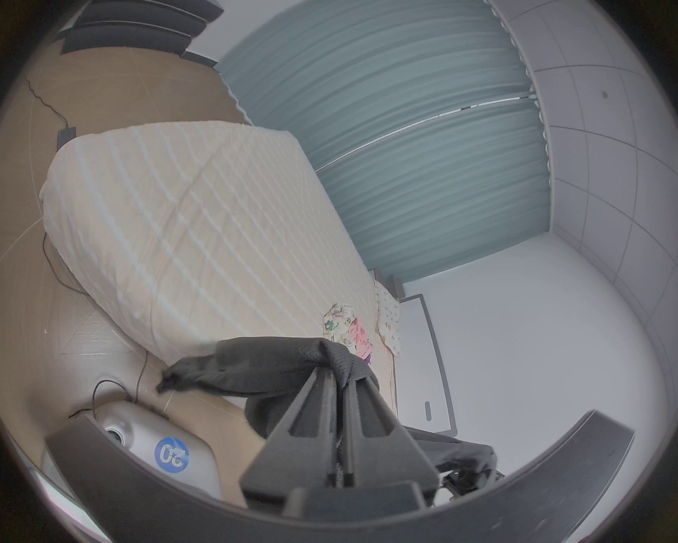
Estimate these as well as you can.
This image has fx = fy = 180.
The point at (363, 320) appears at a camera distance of 1.25 meters.
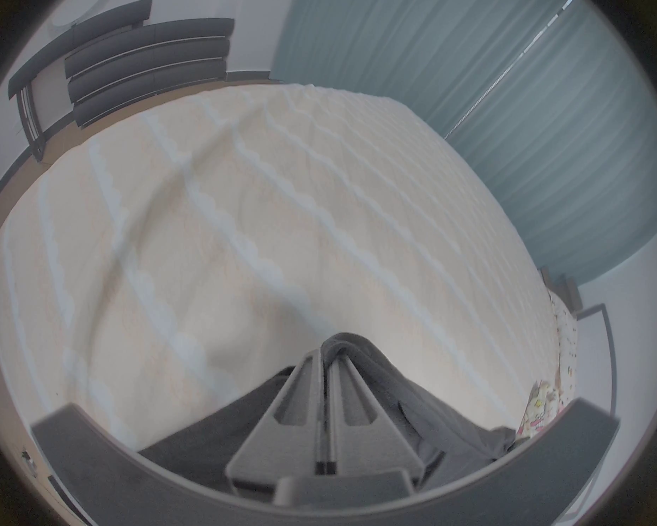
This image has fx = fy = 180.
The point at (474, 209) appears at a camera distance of 0.42 meters.
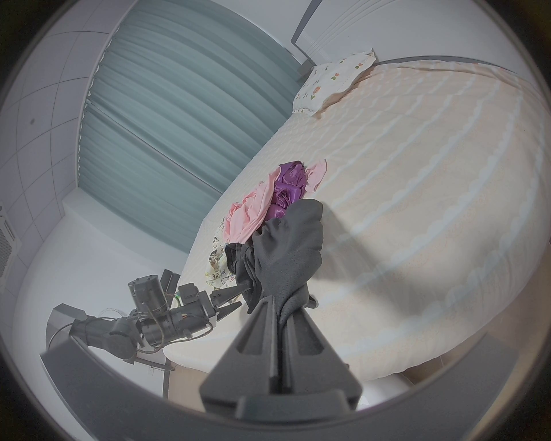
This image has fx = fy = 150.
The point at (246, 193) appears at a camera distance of 0.80 meters.
